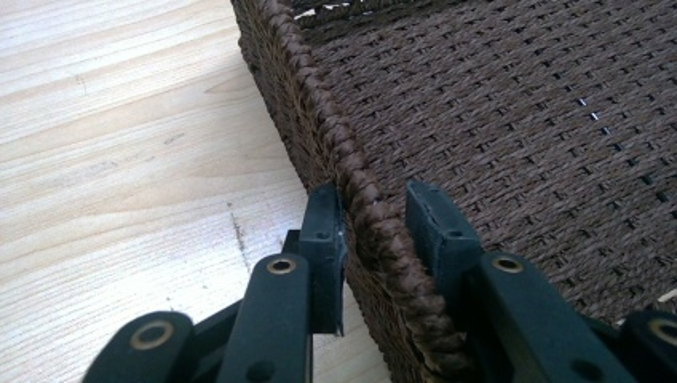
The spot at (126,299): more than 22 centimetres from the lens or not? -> No
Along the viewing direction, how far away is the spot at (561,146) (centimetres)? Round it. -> Approx. 20 centimetres
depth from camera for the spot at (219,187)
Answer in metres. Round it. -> Approx. 0.20 metres
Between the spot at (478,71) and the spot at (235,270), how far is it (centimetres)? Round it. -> Approx. 19 centimetres
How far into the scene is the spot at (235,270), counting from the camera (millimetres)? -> Approx. 186 millimetres
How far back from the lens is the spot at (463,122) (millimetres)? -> Approx. 206 millimetres
